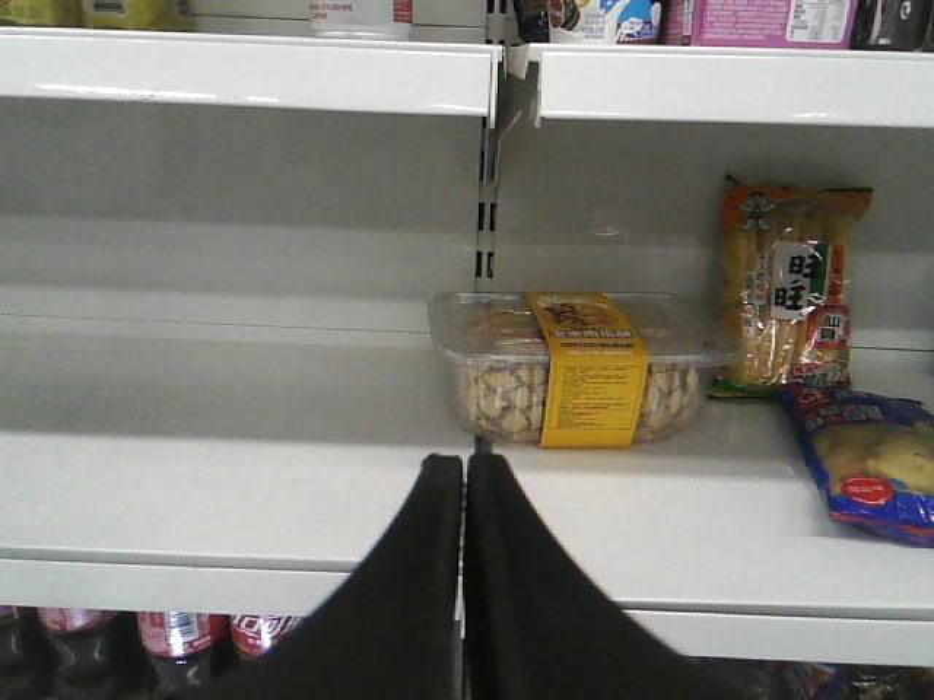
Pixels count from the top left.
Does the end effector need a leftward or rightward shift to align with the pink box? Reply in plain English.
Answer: The answer is right.
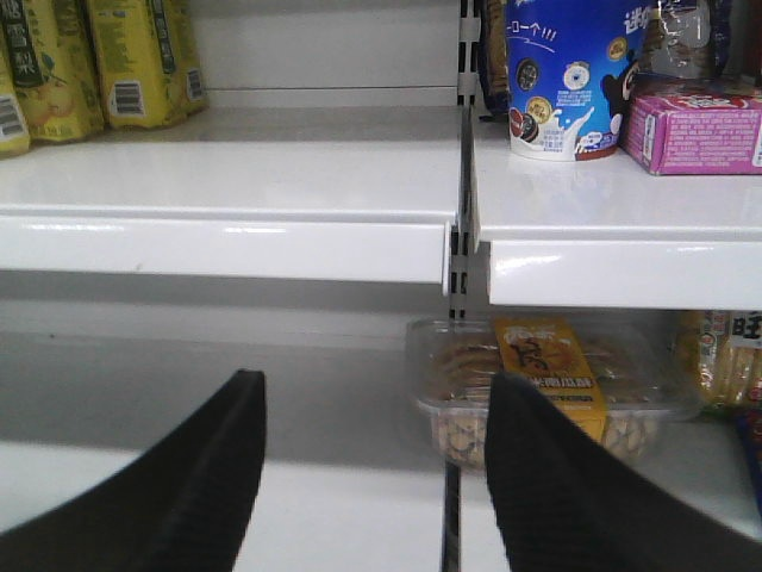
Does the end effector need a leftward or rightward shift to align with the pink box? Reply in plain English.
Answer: The answer is right.
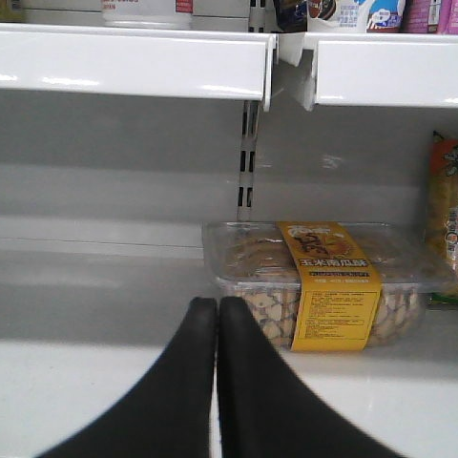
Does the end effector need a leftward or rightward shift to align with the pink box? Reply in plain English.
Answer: The answer is right.
